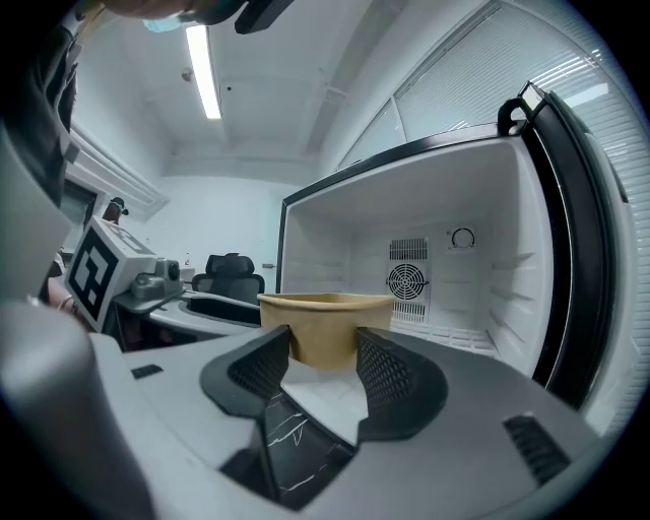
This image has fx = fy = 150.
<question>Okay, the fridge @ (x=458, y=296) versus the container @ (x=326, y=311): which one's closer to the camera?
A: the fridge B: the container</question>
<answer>B</answer>
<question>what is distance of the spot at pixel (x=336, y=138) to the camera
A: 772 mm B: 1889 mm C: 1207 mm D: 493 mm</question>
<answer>B</answer>
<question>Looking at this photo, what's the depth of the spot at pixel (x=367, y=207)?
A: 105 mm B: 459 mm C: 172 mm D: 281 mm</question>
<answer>D</answer>
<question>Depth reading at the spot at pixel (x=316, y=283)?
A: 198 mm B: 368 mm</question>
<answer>B</answer>
